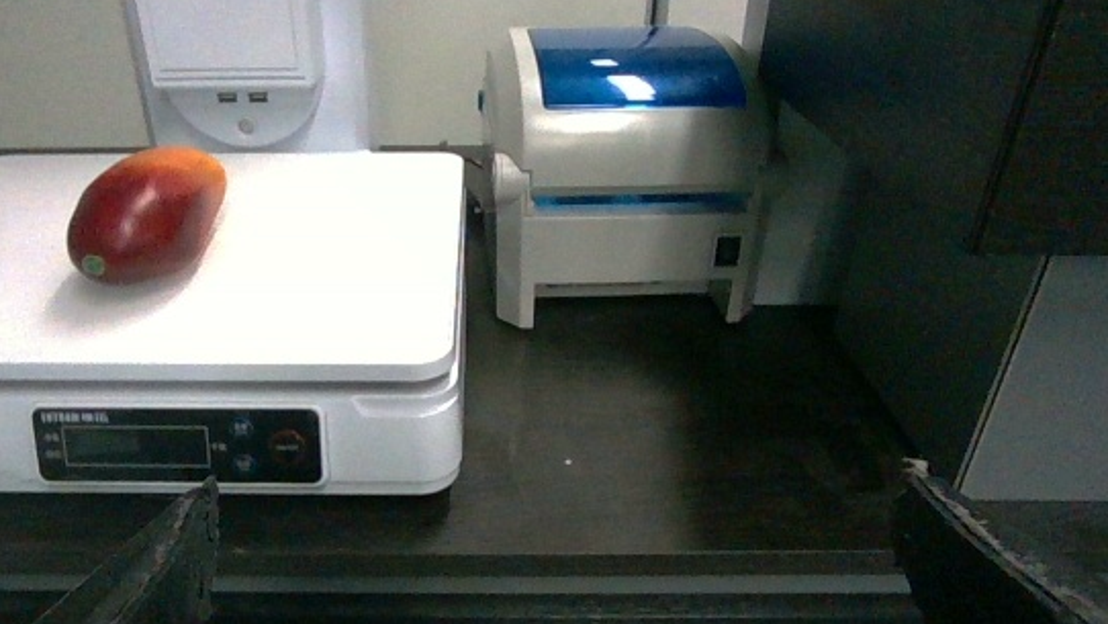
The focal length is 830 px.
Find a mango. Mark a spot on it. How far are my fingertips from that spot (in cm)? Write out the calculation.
Where the fingertips would meet: at (537, 509), depth ≈ 10.1 cm
Mango: at (146, 213), depth ≈ 39.3 cm
Forward = object depth - fingertip depth = 39.3 - 10.1 = 29.2 cm
Right of the fingertips ≈ -16.1 cm
Down from the fingertips ≈ -7.5 cm
Total distance = √(forward² + right² + down²) = √(29.2² + (-16.1)² + (-7.5)²) = 34.2 cm
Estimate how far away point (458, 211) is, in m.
0.51
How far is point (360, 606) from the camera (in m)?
0.39
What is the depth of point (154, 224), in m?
0.39
